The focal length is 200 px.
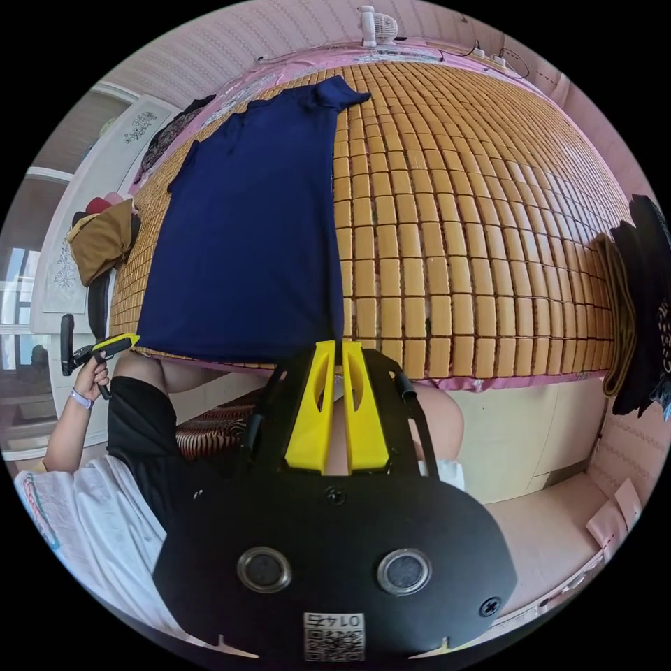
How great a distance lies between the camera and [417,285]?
0.624 ft

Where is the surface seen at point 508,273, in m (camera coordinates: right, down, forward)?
(0.186, -0.075, 0.158)

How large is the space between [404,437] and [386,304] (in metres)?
0.158

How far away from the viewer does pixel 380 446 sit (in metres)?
0.061

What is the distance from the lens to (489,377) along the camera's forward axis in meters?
0.171

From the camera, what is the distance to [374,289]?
203 mm

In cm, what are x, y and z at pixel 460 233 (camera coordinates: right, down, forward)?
(13.5, -12.0, 17.2)

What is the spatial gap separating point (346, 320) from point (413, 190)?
0.182 m

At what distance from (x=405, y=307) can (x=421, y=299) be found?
19mm

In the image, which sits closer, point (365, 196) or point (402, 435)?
point (402, 435)

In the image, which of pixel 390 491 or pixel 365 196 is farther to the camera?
pixel 365 196

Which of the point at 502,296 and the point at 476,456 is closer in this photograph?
the point at 502,296

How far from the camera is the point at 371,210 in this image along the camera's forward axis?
7.90 inches

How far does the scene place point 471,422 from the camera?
64.1 centimetres

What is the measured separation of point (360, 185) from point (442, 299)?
0.175 meters

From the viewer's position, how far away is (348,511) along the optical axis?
4.0 cm

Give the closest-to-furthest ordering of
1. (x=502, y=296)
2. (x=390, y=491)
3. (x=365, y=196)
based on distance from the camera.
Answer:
(x=390, y=491), (x=502, y=296), (x=365, y=196)

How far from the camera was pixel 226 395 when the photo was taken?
99.2cm

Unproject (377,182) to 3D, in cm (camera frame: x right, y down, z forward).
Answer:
(5.0, -20.1, 19.6)

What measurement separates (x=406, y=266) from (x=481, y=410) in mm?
751

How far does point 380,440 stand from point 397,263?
184mm

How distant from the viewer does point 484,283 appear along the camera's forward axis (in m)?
0.169

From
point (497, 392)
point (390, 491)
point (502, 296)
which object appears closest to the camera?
point (390, 491)
